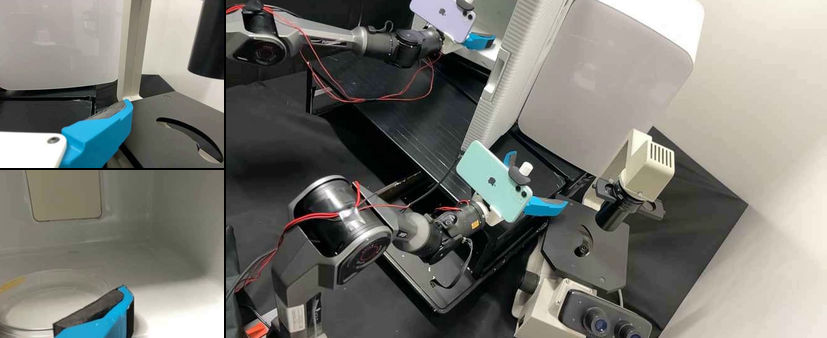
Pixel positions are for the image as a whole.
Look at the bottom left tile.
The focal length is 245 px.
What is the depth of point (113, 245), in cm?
36.4
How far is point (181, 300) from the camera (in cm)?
22.4
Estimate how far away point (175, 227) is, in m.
0.333
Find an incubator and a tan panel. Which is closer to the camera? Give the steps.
Incubator: at (206, 236), depth ≈ 26.3 cm
Tan panel: at (63, 179), depth ≈ 35.3 cm
Compare the depths: 26.3 < 35.3
Closer to the camera: incubator
